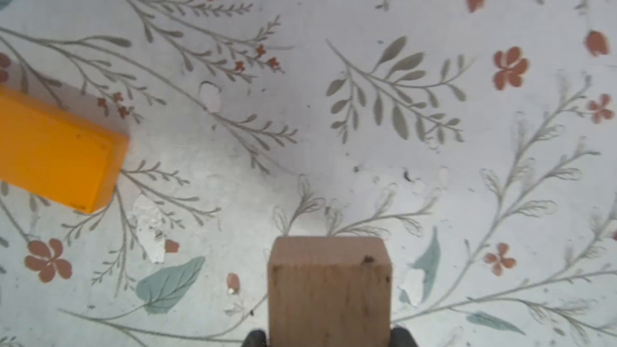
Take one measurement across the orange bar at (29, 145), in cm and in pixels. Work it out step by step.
Actual span ~ 3.1 cm
Edges: (14, 185), (46, 103)
Span in pixels = sqrt((46 - 14)**2 + (185 - 103)**2) = 88 px
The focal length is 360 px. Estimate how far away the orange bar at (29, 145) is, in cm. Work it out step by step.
Depth = focal length * actual span / span in pixels = 360 * 3.1 / 88 = 12.7 cm
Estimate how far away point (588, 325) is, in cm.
17.2
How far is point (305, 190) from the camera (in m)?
0.155
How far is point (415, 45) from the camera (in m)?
0.151
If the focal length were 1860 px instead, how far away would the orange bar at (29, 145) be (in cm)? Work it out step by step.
Depth = focal length * actual span / span in pixels = 1860 * 3.1 / 88 = 65.5 cm
